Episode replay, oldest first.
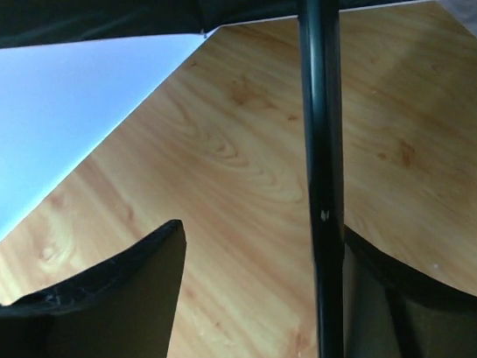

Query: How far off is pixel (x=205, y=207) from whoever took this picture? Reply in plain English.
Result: The camera depth at pixel (x=205, y=207) is 0.360m.
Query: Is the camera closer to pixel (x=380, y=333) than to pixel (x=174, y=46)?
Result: yes
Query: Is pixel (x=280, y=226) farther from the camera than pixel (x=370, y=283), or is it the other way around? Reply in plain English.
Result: Between pixel (x=370, y=283) and pixel (x=280, y=226), the one that lies farther from the camera is pixel (x=280, y=226).
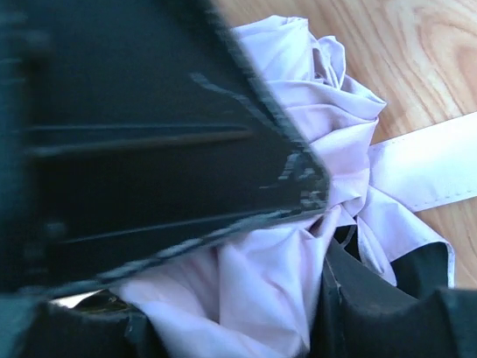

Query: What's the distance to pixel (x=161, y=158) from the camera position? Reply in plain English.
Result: From the viewpoint of this photo, pixel (x=161, y=158) is 0.074m away.
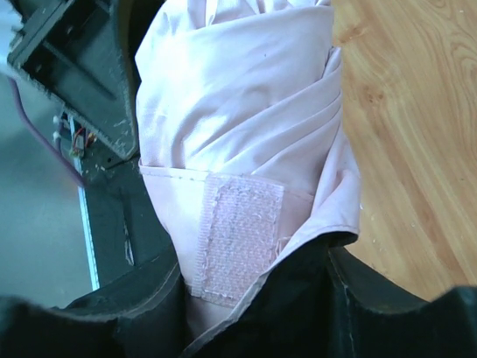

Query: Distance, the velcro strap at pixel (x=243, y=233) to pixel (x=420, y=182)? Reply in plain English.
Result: The distance from the velcro strap at pixel (x=243, y=233) to pixel (x=420, y=182) is 0.335m.
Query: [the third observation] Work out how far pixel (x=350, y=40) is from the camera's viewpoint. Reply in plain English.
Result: Pixel (x=350, y=40) appears at a camera distance of 0.444m.
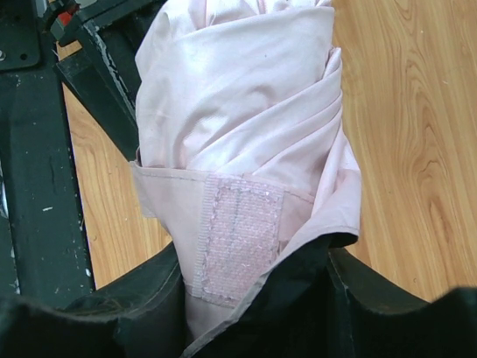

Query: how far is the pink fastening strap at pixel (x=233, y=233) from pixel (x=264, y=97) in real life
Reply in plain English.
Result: A straight line from pixel (x=264, y=97) to the pink fastening strap at pixel (x=233, y=233) would be 0.033m long.
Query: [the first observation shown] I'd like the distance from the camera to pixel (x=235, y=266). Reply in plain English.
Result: Pixel (x=235, y=266) has a depth from the camera of 0.322m.
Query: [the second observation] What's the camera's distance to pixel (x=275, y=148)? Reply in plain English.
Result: Pixel (x=275, y=148) lies at roughly 0.092m from the camera.
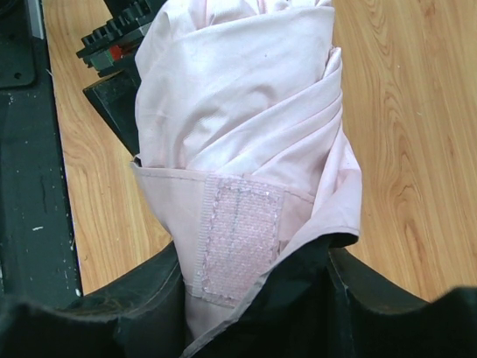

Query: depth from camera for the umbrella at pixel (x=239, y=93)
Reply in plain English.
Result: The camera is separated from the umbrella at pixel (x=239, y=93) by 0.091m.
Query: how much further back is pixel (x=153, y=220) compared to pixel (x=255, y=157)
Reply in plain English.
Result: The offset in depth of pixel (x=153, y=220) relative to pixel (x=255, y=157) is 0.290m.
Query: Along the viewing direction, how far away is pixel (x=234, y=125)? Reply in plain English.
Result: The photo places pixel (x=234, y=125) at a depth of 0.092m.
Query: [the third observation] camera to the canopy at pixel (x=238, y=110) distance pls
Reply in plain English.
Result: The estimated depth of the canopy at pixel (x=238, y=110) from the camera is 0.091m.
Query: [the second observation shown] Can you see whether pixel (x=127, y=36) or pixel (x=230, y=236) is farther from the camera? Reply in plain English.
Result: Checking pixel (x=127, y=36) against pixel (x=230, y=236), the farther from the camera turns out to be pixel (x=230, y=236).
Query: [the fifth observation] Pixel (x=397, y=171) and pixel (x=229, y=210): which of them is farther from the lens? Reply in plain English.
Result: Of the two, pixel (x=397, y=171) and pixel (x=229, y=210), the farther is pixel (x=397, y=171).
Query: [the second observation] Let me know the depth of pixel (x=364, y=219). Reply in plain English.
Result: Pixel (x=364, y=219) has a depth from the camera of 0.136m.
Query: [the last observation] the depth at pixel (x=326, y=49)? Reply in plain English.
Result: Pixel (x=326, y=49) is at a depth of 0.102m.
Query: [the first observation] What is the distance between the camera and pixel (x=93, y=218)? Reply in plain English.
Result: From the lens, pixel (x=93, y=218) is about 0.403m away.
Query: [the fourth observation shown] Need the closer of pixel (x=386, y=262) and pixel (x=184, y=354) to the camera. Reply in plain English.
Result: In the depth comparison of pixel (x=386, y=262) and pixel (x=184, y=354), the closer one is pixel (x=184, y=354).
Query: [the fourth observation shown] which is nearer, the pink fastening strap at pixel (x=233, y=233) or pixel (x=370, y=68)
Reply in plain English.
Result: For the pink fastening strap at pixel (x=233, y=233) versus pixel (x=370, y=68), closer to the camera is the pink fastening strap at pixel (x=233, y=233).
